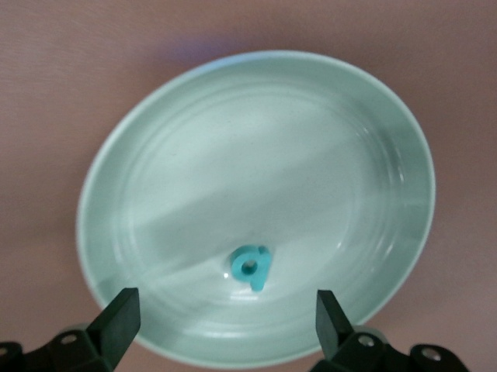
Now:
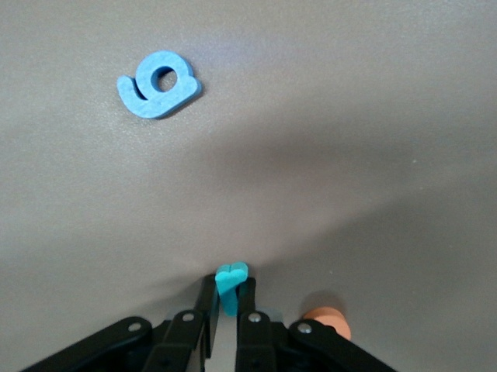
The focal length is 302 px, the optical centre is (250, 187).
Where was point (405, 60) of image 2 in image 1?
out of view
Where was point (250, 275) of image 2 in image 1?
on the gripper
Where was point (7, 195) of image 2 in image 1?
out of view
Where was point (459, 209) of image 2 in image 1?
[15, 330]
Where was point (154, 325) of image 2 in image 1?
on the gripper
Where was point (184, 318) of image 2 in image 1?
on the gripper
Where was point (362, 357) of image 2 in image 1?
on the gripper
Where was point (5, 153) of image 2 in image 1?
out of view
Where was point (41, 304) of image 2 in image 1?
out of view
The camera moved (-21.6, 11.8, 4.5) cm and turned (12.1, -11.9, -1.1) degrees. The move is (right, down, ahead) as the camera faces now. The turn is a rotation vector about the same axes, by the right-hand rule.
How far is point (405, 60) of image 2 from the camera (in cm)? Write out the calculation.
Same point in image 1: out of view, so can't triangulate
Depth by eye ≈ 13.6 cm
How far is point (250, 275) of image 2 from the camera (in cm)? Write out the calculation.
Same point in image 1: it moves with the camera, so can't triangulate
Depth by eye ≈ 15.7 cm
